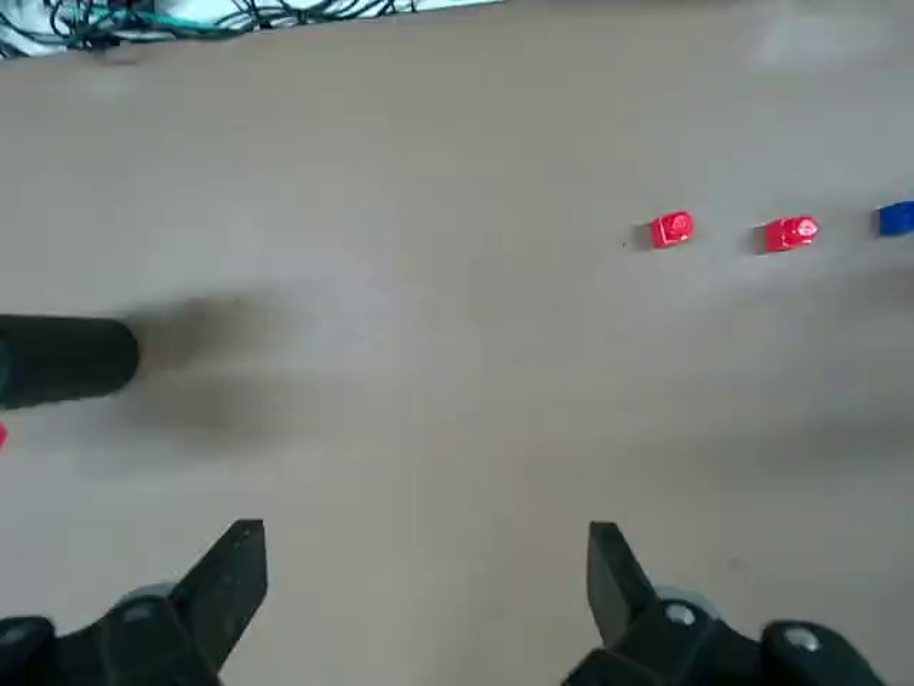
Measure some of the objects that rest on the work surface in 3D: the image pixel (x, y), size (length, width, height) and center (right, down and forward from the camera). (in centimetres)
red toy block: [676, 227], [3.8, 3.5, 3.9], [24.0, -12.7, 62.8] cm

